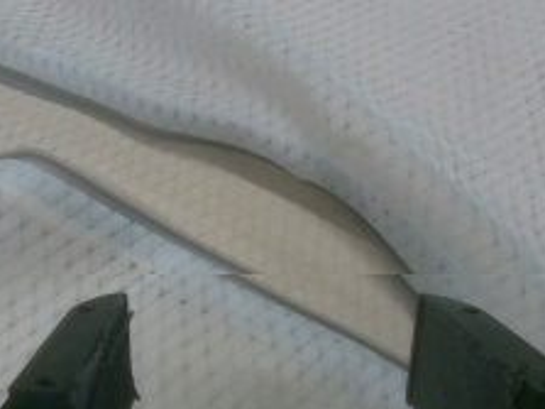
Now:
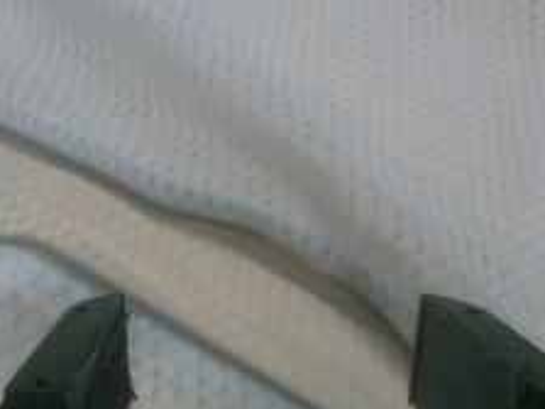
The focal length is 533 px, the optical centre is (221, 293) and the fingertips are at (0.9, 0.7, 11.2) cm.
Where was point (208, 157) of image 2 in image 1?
[194, 81]
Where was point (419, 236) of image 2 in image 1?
[394, 146]
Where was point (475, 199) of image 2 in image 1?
[446, 113]
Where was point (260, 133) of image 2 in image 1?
[241, 57]
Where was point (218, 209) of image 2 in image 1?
[204, 126]
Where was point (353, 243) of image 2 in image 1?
[331, 152]
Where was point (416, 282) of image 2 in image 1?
[393, 186]
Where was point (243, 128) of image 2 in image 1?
[225, 54]
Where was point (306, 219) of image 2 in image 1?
[286, 130]
